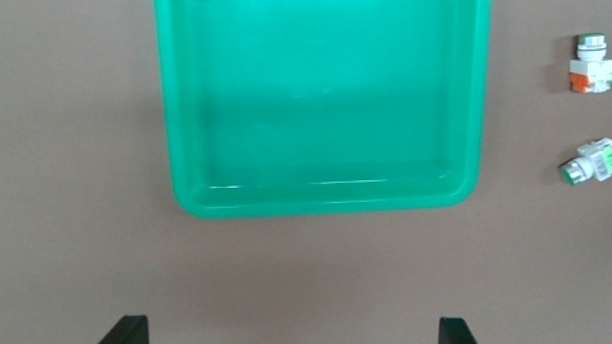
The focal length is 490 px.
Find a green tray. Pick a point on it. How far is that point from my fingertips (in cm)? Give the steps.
Where the fingertips would meet: at (295, 328), depth ≈ 16.4 cm
Green tray: at (324, 79), depth ≈ 52.3 cm
Ahead = object depth − fingertip depth = 52.3 − 16.4 = 35.9 cm
Right of the fingertips ≈ 0.8 cm
Down from the fingertips ≈ -12.9 cm
Straight-line distance = √(ahead² + right² + down²) = √(35.9² + 0.8² + (-12.9)²) = 38.2 cm
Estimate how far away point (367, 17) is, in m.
0.510
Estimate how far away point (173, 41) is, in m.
0.469
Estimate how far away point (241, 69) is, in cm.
51.0
